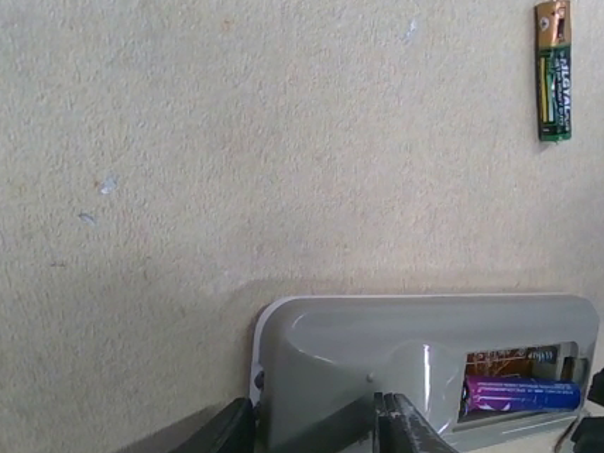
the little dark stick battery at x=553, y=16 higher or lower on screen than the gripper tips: higher
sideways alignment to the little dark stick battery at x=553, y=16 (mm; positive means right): +70
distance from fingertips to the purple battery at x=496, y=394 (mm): 59
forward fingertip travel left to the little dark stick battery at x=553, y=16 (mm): 108
